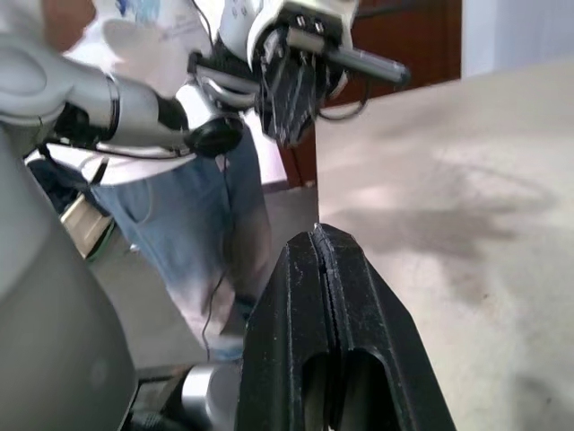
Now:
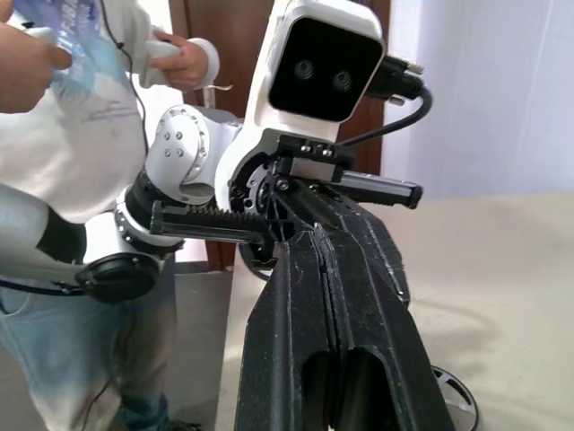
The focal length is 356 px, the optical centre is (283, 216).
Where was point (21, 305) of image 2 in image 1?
[147, 213]
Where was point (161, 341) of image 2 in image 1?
[260, 244]
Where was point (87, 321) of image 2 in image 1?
[198, 225]
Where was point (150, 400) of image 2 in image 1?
[256, 296]
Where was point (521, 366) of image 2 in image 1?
out of view
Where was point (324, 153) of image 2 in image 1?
moved
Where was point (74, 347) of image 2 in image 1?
[192, 247]
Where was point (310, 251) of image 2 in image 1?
on the gripper
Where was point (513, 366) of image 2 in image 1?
out of view
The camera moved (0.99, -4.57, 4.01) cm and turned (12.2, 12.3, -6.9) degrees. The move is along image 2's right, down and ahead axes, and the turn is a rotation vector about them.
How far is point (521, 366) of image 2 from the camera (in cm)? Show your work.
Match in image 1: out of view, so can't triangulate
Estimated depth ≈ 33.8 cm
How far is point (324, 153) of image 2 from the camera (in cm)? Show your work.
Match in image 1: it moved, so can't triangulate
Estimated depth ≈ 14.6 cm
